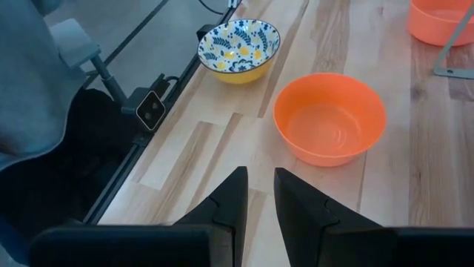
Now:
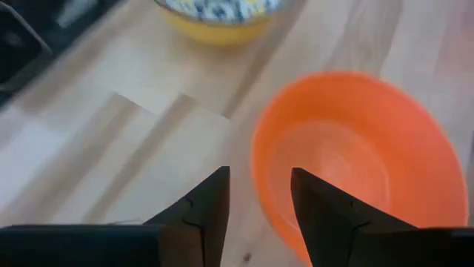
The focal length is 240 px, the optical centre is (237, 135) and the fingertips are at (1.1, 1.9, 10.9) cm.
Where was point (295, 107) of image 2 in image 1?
[294, 98]
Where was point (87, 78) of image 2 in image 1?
[184, 118]
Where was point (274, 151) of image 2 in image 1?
[291, 125]
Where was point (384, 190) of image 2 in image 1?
[356, 128]
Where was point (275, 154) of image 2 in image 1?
[291, 127]
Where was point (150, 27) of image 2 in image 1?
[208, 85]
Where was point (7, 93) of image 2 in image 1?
[152, 133]
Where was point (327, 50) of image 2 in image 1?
[308, 69]
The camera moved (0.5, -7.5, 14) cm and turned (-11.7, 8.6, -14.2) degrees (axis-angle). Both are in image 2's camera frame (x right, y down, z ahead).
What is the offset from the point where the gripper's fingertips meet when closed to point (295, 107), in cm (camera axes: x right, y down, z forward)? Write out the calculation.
In image 1: (294, 98)
Lens distortion: small
With the camera's turn undone = (294, 98) rotated by (11.7, -8.6, 14.2) degrees = (273, 59)
Shift in y = 59 − 107 = -48 px
Pixels from centre = 59 − 135 = -76 px
Depth = (focal length × move down − pixels from centre × move ahead) / shift = (240 × (-7.5) − (-76) × 14) / (-48) = (-1800 − (-1064)) / (-48) = -736 / (-48) = 15.3 cm
Right of the camera = (x − centre x) × depth / focal length = (295 − 237) × 15.3 / 240 = 3.7 cm
Down from the camera = (y − centre y) × depth / focal length = (107 − 135) × 15.3 / 240 = -1.8 cm
From the fingertips = (right, down, depth) − fingertips = (3.7, -1.8, 15.3) − (1.1, 1.9, 10.9) = (2.6, -3.7, 4.4) cm
Is that point where the fingertips would close? no
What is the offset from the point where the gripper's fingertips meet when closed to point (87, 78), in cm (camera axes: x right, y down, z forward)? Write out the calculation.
In image 1: (184, 118)
Lens distortion: small
With the camera's turn undone = (184, 118) rotated by (11.7, -8.6, 14.2) degrees = (155, 47)
Shift in x = 155 − 87 = 68 px
Pixels from centre = 155 − 237 = -82 px
Depth = (focal length × move right − pixels from centre × move ahead) / shift = (240 × 0.5 − (-82) × 14) / 68 = (120 − (-1148)) / 68 = 1268 / 68 = 18.6 cm
Right of the camera ≈ -11.8 cm
Down from the camera ≈ -4.5 cm
From the fingertips = (right, down, depth) − fingertips = (-11.8, -4.5, 18.6) − (1.1, 1.9, 10.9) = (-12.9, -6.4, 7.7) cm
Is that point where the fingertips would close? no
